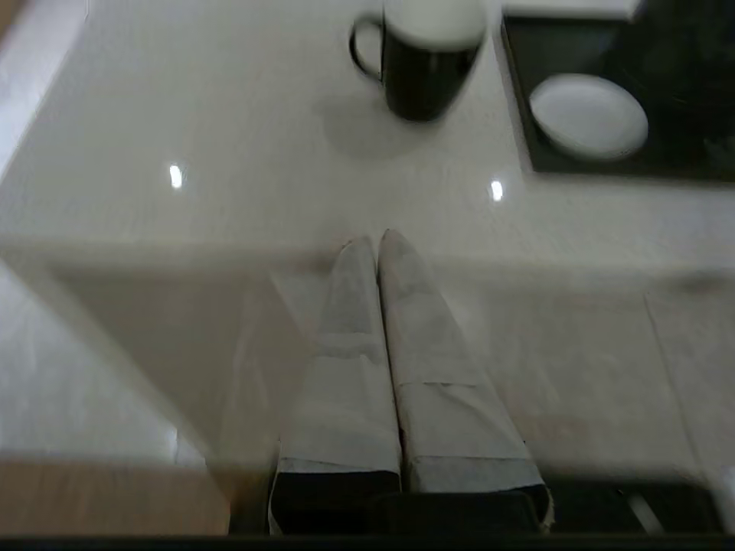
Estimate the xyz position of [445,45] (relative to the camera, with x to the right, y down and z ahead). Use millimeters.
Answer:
(64, -189, 417)

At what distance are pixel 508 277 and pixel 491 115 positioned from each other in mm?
184

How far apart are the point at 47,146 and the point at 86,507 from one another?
83.5 centimetres

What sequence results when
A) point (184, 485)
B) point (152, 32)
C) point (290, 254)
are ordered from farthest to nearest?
point (184, 485)
point (152, 32)
point (290, 254)

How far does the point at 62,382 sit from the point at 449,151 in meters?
1.221

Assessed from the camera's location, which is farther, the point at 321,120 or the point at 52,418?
the point at 52,418

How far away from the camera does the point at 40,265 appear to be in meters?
0.437

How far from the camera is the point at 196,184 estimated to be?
44.4cm

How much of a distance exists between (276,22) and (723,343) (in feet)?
4.606

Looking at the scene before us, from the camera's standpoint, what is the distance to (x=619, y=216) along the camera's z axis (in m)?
0.459

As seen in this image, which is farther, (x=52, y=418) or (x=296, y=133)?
(x=52, y=418)

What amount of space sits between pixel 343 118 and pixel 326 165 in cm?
6.7

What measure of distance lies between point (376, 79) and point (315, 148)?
4.48 inches

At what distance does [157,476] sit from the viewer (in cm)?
102.1

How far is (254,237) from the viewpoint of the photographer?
41.8 centimetres

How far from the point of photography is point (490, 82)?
0.546 metres

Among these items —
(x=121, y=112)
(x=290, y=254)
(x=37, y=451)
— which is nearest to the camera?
(x=290, y=254)

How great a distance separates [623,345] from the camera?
4.454ft

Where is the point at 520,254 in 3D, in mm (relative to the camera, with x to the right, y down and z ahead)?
(129, -18, 430)

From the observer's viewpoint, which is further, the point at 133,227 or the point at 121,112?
the point at 121,112

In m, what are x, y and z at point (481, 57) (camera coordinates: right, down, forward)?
(0.128, -0.243, 0.567)

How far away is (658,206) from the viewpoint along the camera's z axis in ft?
1.539

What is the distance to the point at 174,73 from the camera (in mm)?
519
